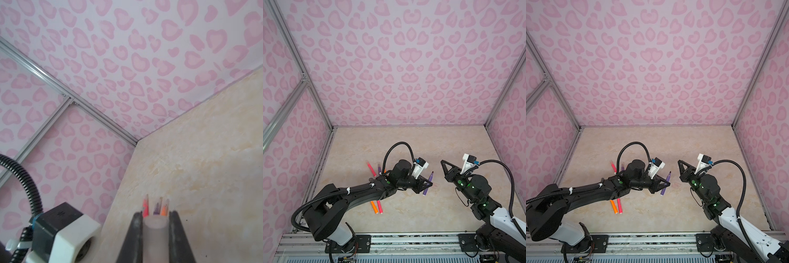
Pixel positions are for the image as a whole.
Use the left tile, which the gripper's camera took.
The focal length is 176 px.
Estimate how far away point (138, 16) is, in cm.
52.7
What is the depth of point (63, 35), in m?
0.665
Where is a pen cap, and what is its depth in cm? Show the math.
Position in the image: (155, 239)
Endpoints: (143, 246), (168, 246)
Span in pixels = 168 − 143 = 25 px
Physical span ≈ 1.0 cm
Depth = focal length × physical span ÷ span in pixels = 176 × 1.0 ÷ 25 = 7.0 cm
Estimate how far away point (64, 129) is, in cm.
81.5
